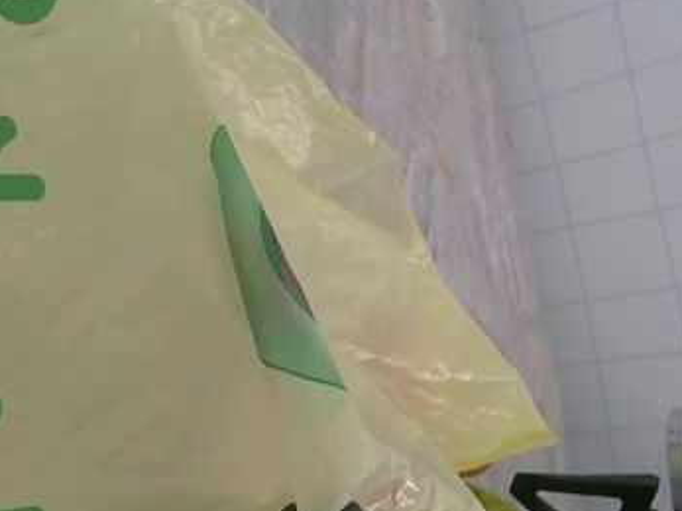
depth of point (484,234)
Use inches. 26.0 in
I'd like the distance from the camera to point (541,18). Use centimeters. 81.4 cm
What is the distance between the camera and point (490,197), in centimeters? 69.2 cm
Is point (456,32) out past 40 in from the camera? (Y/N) N
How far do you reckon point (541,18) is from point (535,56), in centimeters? 3.9 cm
